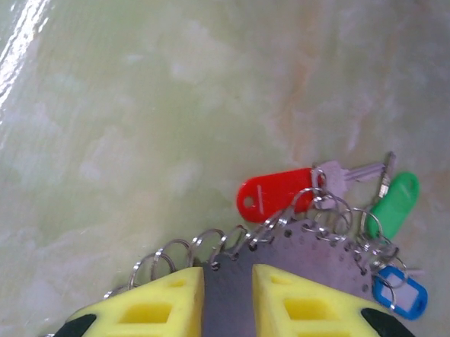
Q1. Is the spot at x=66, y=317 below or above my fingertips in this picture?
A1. below

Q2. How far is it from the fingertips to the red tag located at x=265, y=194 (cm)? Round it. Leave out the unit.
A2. 6

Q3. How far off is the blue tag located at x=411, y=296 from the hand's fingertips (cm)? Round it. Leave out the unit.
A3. 14

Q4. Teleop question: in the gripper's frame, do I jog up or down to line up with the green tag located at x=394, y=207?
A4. down

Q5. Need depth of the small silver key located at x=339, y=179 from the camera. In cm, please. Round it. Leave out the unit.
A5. 16

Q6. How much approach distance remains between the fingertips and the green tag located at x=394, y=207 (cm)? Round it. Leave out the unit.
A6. 7

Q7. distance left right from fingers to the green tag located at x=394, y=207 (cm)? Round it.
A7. right 10

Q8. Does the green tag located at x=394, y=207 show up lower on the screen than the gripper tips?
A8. no

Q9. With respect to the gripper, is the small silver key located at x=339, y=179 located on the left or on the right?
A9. right

